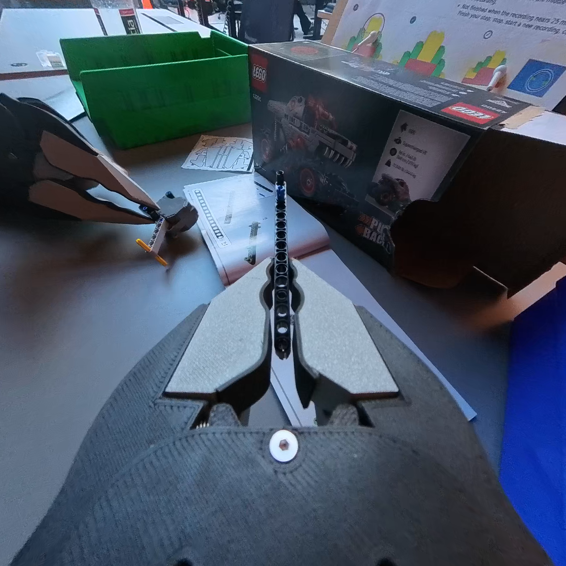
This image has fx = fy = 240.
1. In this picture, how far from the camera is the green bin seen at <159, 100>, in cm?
It's 37.0 centimetres away.
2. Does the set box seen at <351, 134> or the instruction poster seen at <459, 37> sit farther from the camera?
That's the instruction poster.
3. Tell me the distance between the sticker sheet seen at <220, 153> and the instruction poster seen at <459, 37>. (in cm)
About 33.1 centimetres, straight-line.
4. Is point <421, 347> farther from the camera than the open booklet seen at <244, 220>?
no
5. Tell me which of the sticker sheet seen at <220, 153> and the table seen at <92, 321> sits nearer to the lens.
The closer one is the table.
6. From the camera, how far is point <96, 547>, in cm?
Roughly 3.8 centimetres.
